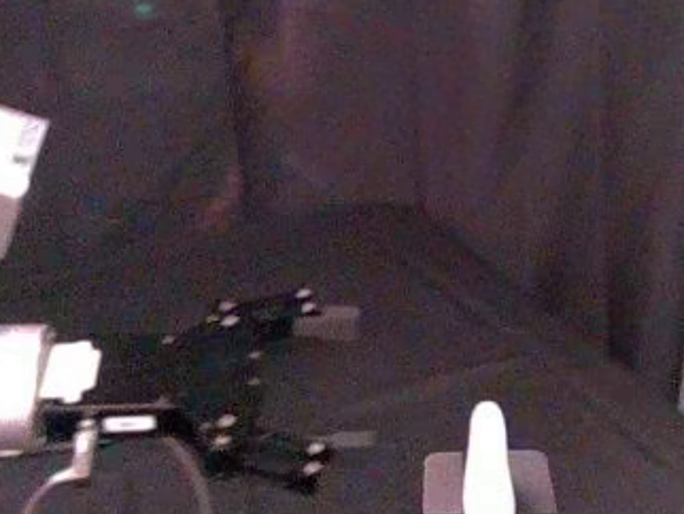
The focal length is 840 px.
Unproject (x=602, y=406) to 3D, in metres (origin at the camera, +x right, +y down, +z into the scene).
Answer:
(0.179, 0.103, 0.574)

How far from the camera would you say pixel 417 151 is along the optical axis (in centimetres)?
87.3

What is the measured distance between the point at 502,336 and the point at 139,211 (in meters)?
0.382

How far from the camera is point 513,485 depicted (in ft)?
0.466

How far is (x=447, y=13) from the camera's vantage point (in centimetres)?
79.7

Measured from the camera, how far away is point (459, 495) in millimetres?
140

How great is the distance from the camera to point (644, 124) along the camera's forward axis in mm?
836

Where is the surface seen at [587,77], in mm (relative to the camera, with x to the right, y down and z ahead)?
(253, -185, 831)

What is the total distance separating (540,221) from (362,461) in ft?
1.501

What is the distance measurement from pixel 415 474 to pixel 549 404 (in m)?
0.113

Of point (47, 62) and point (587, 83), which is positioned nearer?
point (47, 62)

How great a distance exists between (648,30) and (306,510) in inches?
22.50

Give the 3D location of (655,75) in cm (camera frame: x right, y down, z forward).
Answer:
(31.8, -18.3, 80.9)

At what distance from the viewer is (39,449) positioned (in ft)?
1.393

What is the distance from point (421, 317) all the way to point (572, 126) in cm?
31.2

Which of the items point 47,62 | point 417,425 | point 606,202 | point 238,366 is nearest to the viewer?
point 238,366

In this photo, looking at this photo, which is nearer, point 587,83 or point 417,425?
point 417,425

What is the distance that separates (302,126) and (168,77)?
135 millimetres

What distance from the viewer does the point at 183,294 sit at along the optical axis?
2.423 feet

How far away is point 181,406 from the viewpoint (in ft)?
1.340

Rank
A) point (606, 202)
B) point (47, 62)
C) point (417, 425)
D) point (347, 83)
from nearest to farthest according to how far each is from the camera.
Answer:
point (417, 425), point (47, 62), point (347, 83), point (606, 202)

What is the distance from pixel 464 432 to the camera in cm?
56.4
